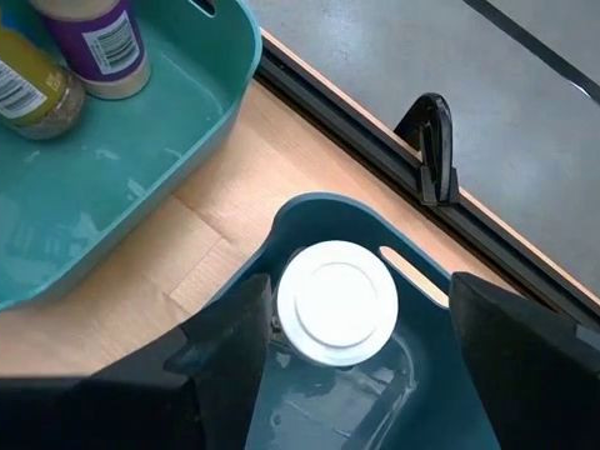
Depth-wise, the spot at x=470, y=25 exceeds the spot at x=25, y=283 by one hundred nineteen centimetres.
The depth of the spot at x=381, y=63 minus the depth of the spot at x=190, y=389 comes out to one hundred twenty-eight centimetres.
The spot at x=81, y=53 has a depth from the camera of twenty-three centimetres.
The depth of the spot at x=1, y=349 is twenty-three centimetres.
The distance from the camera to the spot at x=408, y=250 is nineteen centimetres.
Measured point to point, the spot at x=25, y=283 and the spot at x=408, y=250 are twenty-one centimetres apart.
